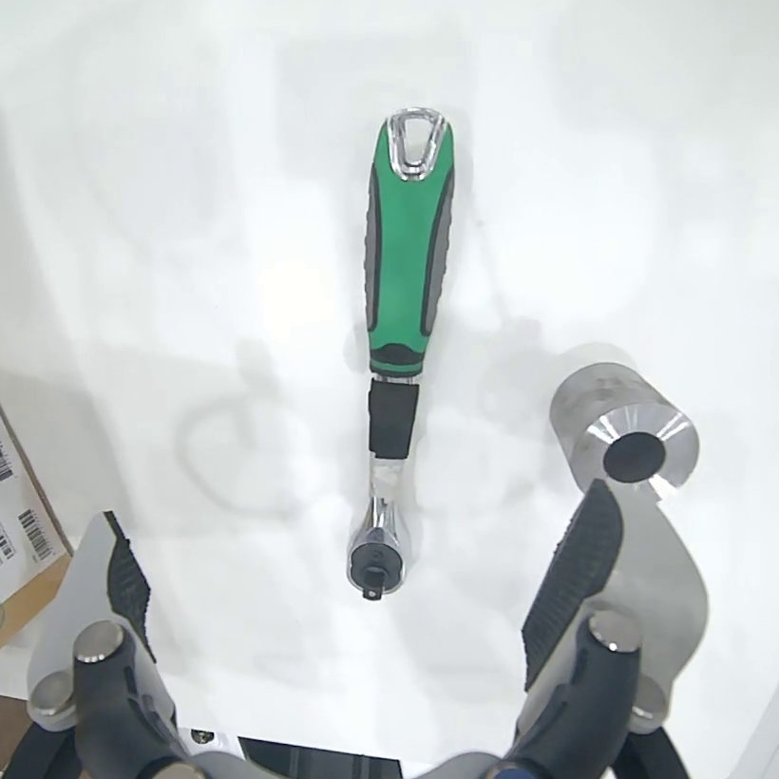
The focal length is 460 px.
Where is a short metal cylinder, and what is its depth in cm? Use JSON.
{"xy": [618, 429], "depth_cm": 14.6}
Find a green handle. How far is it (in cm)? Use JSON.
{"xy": [411, 189], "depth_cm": 14.6}
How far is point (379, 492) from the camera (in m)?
0.218
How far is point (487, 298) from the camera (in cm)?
18.2
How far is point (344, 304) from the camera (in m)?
0.196
